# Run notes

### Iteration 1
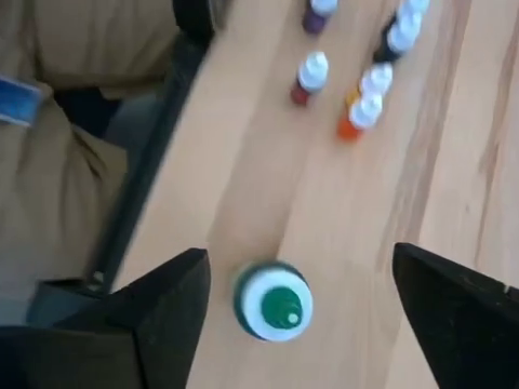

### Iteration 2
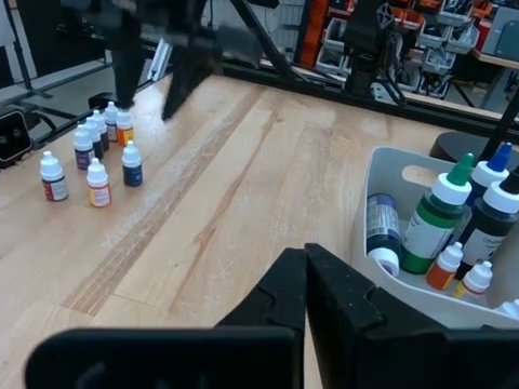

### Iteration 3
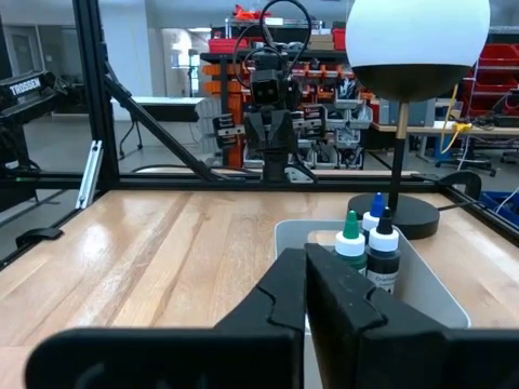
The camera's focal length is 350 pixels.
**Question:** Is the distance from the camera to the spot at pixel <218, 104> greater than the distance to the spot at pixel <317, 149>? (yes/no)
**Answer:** yes

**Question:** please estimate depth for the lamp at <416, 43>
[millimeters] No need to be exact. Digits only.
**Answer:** 454

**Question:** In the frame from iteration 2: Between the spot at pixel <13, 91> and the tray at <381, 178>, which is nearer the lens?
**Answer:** tray at <381, 178>

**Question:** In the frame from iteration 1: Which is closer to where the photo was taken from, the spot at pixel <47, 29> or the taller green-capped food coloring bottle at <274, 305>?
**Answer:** taller green-capped food coloring bottle at <274, 305>

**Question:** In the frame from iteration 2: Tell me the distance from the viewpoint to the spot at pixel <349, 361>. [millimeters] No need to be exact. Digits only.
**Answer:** 64

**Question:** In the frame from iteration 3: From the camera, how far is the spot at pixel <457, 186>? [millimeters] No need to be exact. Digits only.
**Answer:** 736

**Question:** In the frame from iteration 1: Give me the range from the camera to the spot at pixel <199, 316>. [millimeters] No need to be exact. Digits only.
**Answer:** 93

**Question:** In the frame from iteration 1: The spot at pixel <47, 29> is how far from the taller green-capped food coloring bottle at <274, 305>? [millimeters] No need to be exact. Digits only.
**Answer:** 485

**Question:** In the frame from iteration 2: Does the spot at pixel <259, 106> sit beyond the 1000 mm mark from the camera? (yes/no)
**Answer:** no

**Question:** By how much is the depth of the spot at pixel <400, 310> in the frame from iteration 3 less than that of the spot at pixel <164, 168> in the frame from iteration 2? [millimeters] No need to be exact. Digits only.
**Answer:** 346

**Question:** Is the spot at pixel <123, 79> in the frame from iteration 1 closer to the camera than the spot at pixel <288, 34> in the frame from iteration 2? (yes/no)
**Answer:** yes

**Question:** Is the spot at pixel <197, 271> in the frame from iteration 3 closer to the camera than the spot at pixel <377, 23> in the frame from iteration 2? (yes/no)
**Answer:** yes

